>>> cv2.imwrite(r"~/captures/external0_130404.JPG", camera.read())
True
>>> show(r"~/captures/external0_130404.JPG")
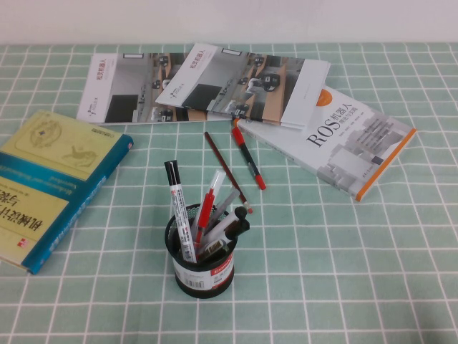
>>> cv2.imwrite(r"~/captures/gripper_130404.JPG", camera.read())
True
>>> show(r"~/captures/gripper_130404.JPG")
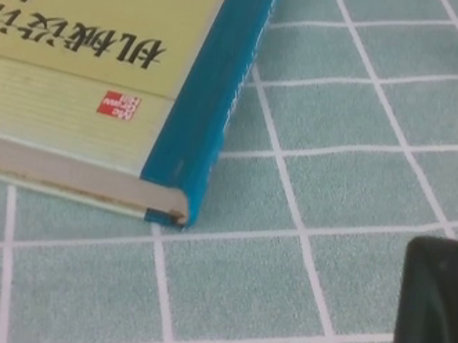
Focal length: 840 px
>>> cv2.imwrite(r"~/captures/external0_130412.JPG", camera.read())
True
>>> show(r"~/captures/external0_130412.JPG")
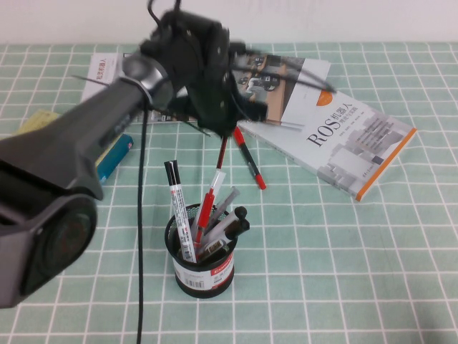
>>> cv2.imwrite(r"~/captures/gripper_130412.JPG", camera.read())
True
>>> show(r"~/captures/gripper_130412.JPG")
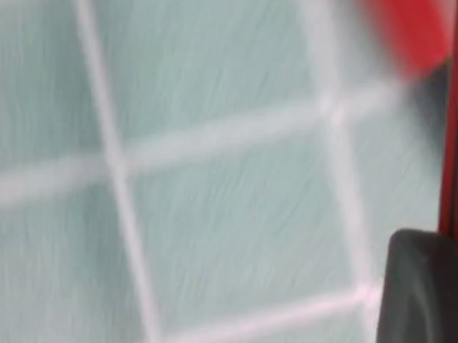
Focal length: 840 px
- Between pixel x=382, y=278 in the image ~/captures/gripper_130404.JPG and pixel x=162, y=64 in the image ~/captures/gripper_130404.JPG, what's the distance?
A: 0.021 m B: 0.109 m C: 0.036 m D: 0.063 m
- B
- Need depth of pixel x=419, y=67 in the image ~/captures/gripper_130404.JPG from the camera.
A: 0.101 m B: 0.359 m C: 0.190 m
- B
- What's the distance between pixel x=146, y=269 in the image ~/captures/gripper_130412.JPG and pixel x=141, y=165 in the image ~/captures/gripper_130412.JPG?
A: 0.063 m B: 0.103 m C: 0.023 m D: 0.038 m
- C
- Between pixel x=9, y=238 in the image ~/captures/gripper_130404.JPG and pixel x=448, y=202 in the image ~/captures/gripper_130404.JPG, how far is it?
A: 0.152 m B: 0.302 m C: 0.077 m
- A
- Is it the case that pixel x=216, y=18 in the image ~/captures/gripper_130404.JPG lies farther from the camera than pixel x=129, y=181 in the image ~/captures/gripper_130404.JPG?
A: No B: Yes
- B
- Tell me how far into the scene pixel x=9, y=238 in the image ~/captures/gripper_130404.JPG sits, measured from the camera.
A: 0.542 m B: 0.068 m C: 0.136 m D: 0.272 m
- D
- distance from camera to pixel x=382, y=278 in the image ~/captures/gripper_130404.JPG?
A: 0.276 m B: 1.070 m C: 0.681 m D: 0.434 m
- A
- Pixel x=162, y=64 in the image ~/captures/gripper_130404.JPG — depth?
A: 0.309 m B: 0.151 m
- A
